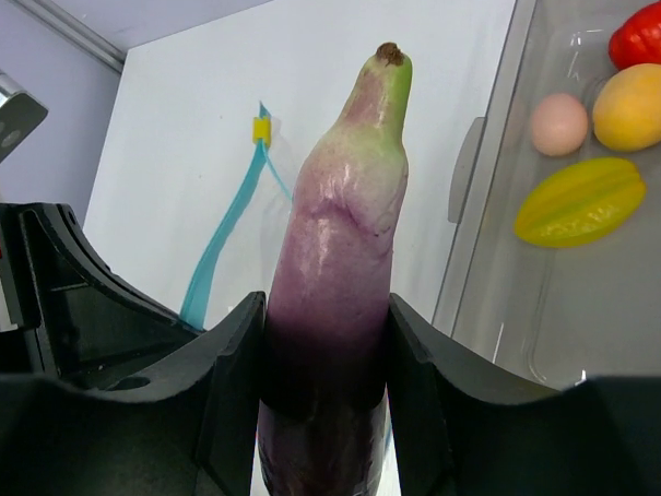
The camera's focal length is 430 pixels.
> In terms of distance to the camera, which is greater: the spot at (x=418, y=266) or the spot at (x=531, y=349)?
spot at (x=418, y=266)
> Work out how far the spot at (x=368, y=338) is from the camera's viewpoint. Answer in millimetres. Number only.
118
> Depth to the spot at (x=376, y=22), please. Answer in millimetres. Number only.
527
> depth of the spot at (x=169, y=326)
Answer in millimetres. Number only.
209
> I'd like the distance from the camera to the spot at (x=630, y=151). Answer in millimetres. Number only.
363
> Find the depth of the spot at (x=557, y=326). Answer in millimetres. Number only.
357
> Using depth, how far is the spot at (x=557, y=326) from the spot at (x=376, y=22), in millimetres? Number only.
408
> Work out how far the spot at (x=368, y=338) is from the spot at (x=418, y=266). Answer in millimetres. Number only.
317
